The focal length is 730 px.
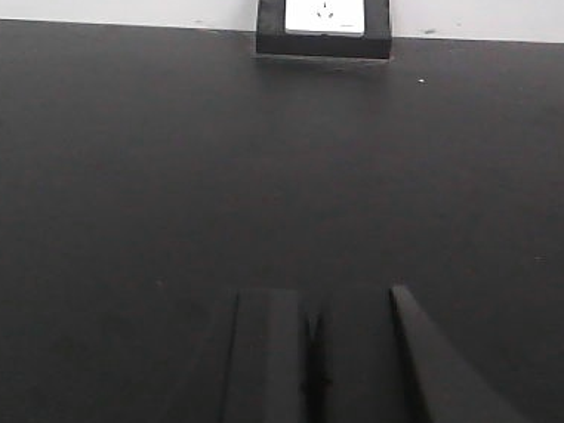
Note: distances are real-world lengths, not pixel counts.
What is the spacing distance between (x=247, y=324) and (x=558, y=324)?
0.327 metres

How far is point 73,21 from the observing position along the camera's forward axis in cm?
84.3

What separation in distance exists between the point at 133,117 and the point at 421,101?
25.9 centimetres

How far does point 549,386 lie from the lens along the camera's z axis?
35.0cm

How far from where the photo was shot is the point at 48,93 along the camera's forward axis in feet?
2.130

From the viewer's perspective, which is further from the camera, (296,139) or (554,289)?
(296,139)

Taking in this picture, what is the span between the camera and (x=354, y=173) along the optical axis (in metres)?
0.536

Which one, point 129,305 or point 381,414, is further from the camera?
point 129,305

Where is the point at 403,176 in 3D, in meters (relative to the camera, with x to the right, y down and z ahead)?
(0.089, -0.025, 0.533)

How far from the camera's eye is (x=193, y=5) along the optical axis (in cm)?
83.0

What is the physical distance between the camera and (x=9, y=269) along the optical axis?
16.54 inches

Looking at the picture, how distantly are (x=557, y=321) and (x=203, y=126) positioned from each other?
32.3 centimetres

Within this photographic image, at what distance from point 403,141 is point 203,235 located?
210mm

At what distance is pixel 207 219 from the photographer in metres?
0.473

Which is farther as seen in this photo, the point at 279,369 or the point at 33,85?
the point at 33,85

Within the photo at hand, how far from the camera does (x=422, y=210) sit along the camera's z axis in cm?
48.9

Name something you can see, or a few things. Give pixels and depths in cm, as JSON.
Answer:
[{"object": "black housing", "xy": [376, 11], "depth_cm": 77.2}]

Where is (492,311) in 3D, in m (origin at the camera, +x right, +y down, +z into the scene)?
(0.114, 0.054, 0.399)
